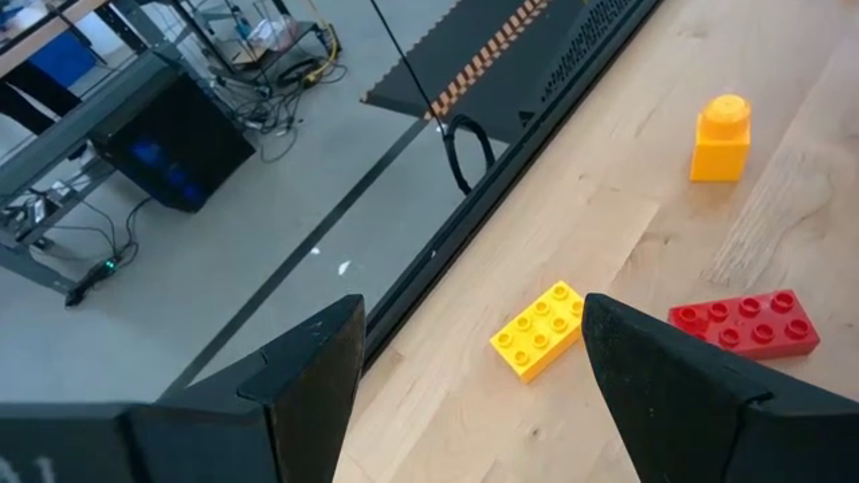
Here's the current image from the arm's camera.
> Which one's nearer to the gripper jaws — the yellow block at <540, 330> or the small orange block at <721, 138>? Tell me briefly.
Should be the yellow block.
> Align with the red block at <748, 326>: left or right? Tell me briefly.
My answer: right.
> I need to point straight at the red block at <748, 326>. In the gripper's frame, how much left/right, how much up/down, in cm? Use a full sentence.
The gripper should go 16 cm to the right and 7 cm down.
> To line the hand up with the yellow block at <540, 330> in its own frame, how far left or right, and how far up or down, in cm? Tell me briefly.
You'd move 6 cm to the right and 9 cm down.
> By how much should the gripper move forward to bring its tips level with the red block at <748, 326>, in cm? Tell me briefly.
Approx. 11 cm.
